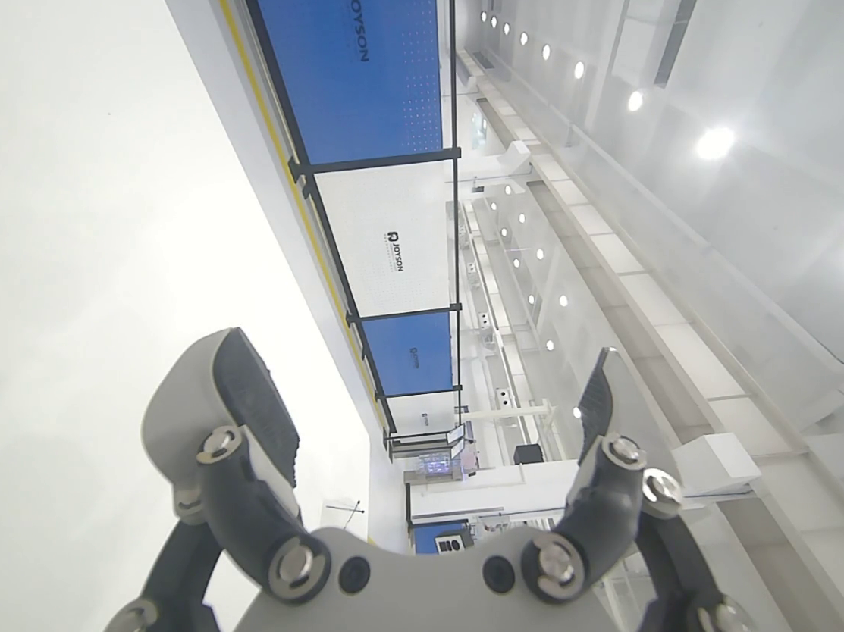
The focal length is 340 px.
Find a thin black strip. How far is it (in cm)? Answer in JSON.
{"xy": [443, 154], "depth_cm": 218.0}
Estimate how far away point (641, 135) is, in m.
4.796
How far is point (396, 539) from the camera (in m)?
3.984
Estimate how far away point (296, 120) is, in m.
2.034
